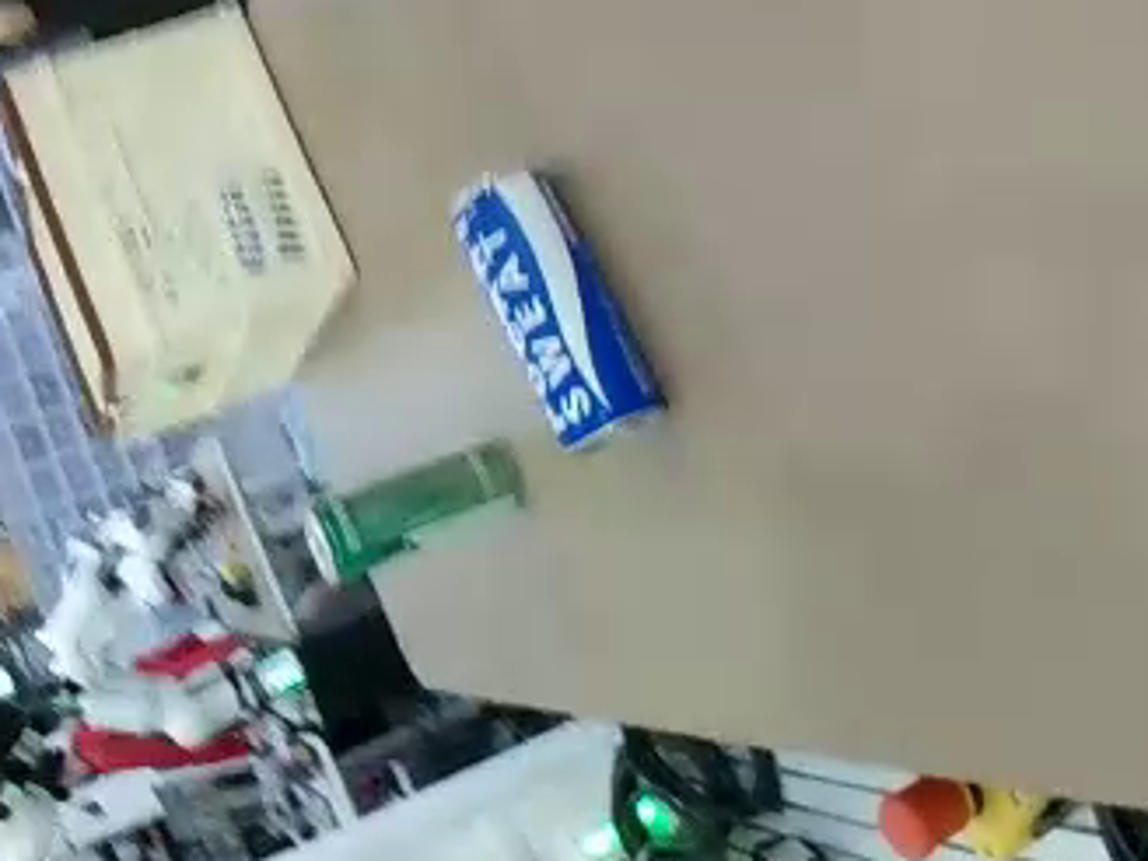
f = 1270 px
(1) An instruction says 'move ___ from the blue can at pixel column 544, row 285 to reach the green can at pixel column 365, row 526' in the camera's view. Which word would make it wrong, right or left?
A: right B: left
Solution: A
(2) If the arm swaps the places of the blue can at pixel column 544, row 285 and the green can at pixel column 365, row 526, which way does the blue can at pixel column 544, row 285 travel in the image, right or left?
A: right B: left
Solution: B
